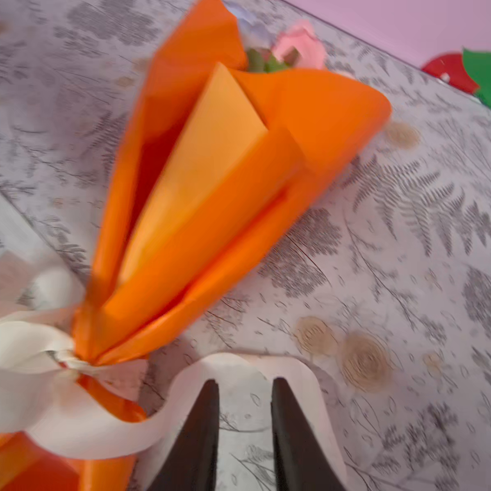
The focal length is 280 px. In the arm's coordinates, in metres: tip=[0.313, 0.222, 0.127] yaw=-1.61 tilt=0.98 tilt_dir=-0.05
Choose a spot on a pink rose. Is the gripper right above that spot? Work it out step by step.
Pink rose: at (299, 43)
Where the gripper would land: (239, 400)
Error right in the picture ≈ 0.053 m
Error up in the picture ≈ 0.267 m
Picture right, in the arm's axes = (cos(yaw), sin(yaw)) = (cos(-1.61), sin(-1.61)) = (-0.039, -0.999)
Picture up, in the arm's axes = (-sin(yaw), cos(yaw)) = (0.999, -0.039)
Move = error right × picture right + error up × picture up = 0.053 × (-0.039, -0.999) + 0.267 × (0.999, -0.039) = (0.265, -0.063) m
Goal = tip + move = (0.313, 0.222) + (0.265, -0.063) = (0.578, 0.159) m
Distance to move = √(0.265² + (-0.063)²) = 0.272 m
Lined up (within 0.02 m)? 0.272 ≥ 0.02, so no
